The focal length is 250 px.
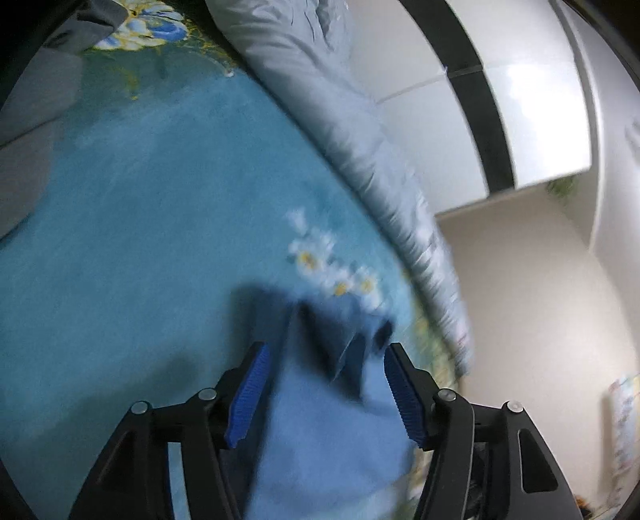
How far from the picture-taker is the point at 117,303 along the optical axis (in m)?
0.094

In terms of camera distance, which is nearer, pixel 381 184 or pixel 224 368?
pixel 224 368

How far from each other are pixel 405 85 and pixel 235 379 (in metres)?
1.682

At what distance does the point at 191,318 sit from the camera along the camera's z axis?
133 mm

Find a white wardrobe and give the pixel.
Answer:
[540, 100]

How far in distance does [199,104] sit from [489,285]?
2915 millimetres

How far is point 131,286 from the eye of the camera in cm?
10.4

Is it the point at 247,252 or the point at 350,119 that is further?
the point at 350,119

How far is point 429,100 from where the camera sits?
3.702 feet

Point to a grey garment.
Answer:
(28, 140)

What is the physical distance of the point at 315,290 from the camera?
0.257 m

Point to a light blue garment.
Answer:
[320, 432]

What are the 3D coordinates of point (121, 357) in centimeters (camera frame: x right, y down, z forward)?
(-10.3, 3.9, 8.8)

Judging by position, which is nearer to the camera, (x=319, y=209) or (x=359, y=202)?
(x=319, y=209)

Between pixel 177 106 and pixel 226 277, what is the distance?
6.40 inches

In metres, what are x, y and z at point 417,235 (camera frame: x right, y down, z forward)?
(0.208, -0.102, 0.509)

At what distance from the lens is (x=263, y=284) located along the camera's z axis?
0.195 m

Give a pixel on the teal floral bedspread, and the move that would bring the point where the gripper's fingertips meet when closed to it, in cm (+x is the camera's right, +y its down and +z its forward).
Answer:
(140, 240), offset (-10.8, -5.9, -1.7)

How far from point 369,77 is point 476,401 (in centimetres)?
264.5

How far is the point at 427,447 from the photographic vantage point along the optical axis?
63 mm

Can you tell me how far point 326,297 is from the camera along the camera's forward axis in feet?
0.885
